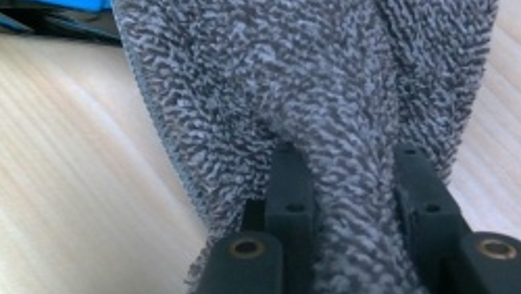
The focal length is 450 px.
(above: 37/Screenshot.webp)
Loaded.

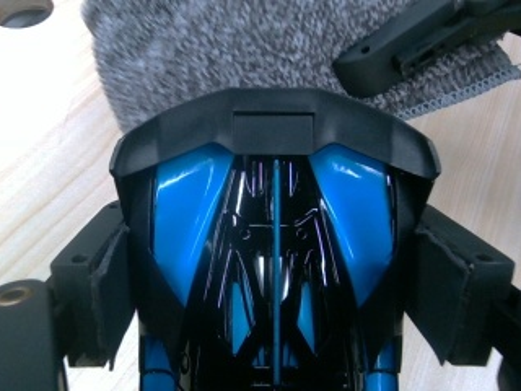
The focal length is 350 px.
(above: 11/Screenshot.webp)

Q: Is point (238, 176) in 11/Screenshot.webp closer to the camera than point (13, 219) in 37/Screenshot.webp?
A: yes
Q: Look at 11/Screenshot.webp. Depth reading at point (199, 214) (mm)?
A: 71 mm
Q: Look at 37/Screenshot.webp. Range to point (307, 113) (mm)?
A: 90 mm
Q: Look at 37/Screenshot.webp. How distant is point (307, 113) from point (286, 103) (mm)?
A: 5 mm
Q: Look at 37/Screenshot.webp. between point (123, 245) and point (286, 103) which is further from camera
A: point (123, 245)
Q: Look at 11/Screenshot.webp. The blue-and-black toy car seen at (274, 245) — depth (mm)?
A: 72 mm
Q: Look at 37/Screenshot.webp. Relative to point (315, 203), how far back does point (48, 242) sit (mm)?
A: 64 mm
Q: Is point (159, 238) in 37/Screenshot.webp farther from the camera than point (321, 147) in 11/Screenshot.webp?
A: yes
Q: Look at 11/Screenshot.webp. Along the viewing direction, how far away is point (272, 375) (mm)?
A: 72 mm
